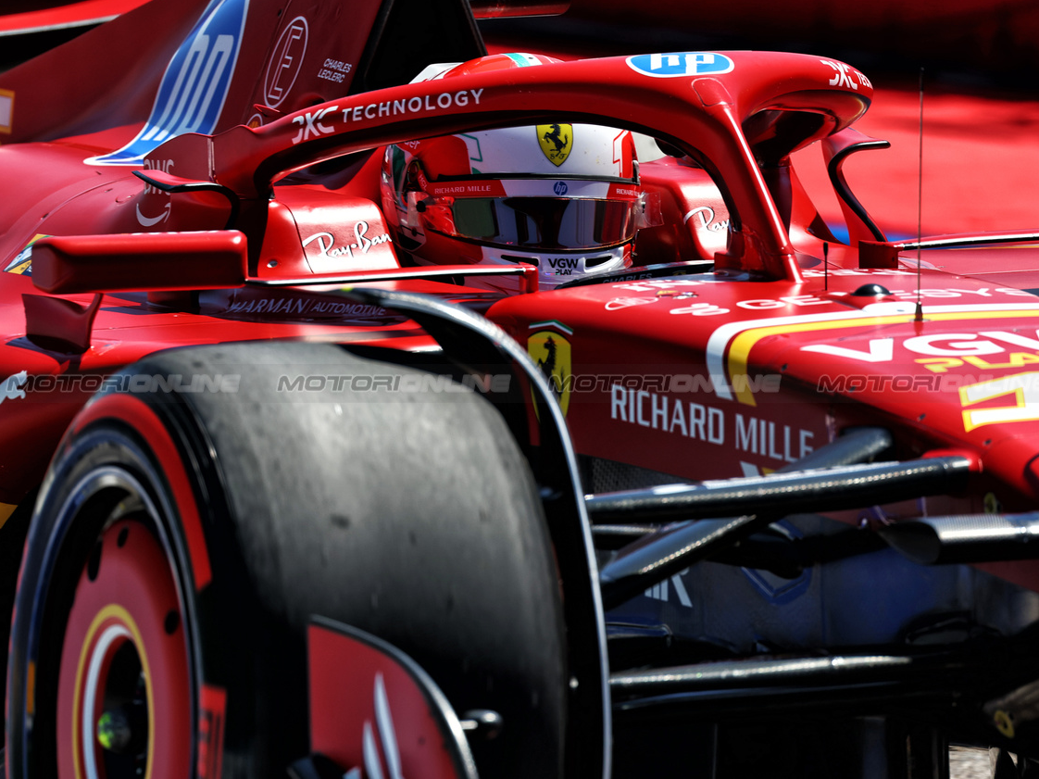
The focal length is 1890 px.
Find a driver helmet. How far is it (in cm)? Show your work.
Location: (519, 194)
Edges: (381, 181), (654, 211)
Apparent size = sqrt((654 - 381)^2 + (211 - 181)^2) = 275 px
Real size: about 28.2 cm
Depth = focal length * real size / apparent size = 1890 * 28.2 / 275 = 193.8 cm
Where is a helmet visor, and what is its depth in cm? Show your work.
Location: (545, 220)
Edges: (434, 225), (643, 225)
Apparent size = 643 - 434 = 209 px
Real size: about 21.4 cm
Depth = focal length * real size / apparent size = 1890 * 21.4 / 209 = 193.5 cm
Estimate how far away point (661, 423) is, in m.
1.43
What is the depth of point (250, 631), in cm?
113.0
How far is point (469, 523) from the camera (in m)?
1.17
